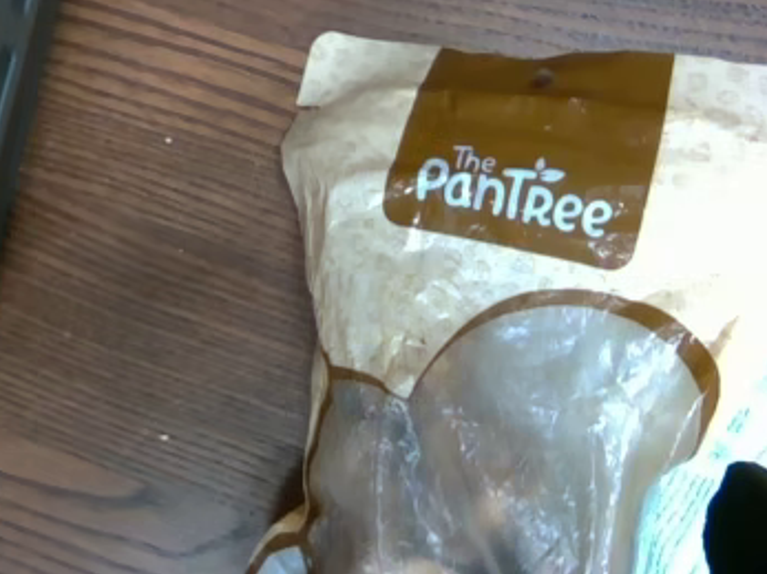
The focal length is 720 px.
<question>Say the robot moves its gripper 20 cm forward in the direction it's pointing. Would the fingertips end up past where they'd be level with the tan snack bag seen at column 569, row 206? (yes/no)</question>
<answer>yes</answer>
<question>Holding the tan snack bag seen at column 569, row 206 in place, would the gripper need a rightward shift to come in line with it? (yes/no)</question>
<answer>yes</answer>
